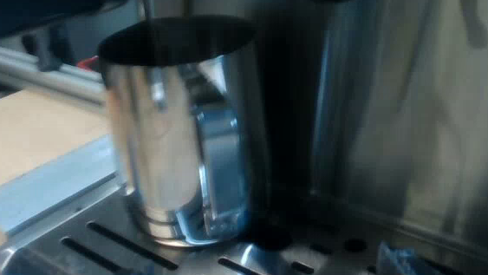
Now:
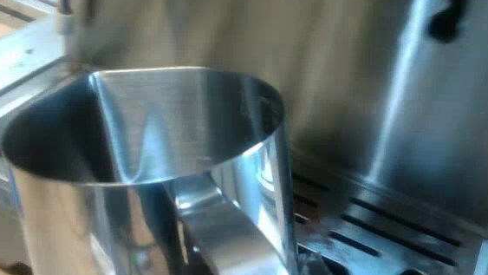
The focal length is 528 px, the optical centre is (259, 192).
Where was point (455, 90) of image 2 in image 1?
out of view
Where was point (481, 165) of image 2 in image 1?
out of view
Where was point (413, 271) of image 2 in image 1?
out of view
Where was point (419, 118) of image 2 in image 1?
out of view
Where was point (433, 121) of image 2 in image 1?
out of view
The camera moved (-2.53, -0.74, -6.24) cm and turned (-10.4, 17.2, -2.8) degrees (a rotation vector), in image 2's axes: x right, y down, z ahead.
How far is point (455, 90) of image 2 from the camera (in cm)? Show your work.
In image 1: out of view, so can't triangulate
Depth by eye ≈ 26.7 cm
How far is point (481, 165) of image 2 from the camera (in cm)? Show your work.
In image 1: out of view, so can't triangulate
Depth by eye ≈ 28.2 cm
